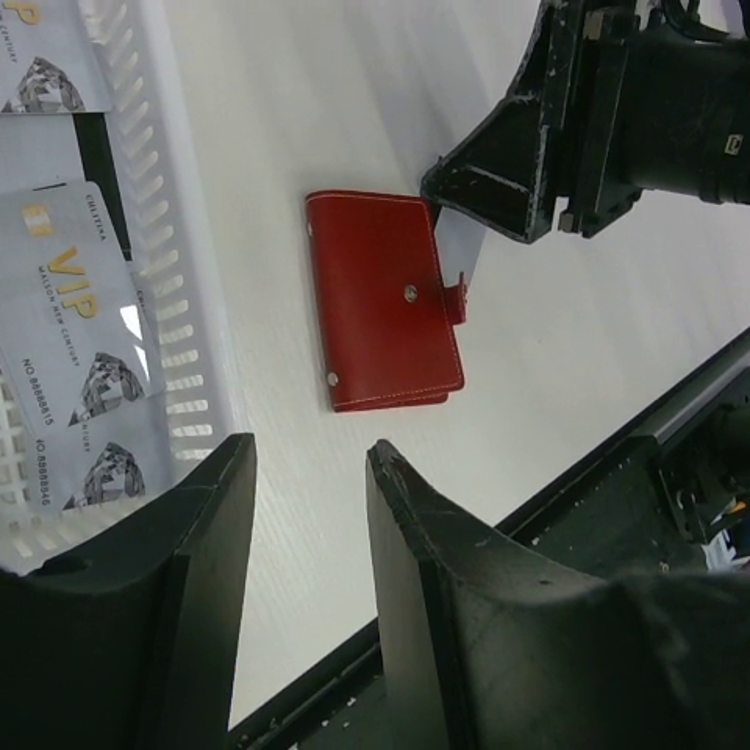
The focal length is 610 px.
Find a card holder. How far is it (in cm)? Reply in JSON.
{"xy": [391, 316], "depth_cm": 30.1}
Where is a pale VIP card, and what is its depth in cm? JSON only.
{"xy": [22, 58], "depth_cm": 22.5}
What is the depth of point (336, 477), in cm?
29.0
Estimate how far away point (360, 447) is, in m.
0.299
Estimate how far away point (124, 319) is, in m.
0.240
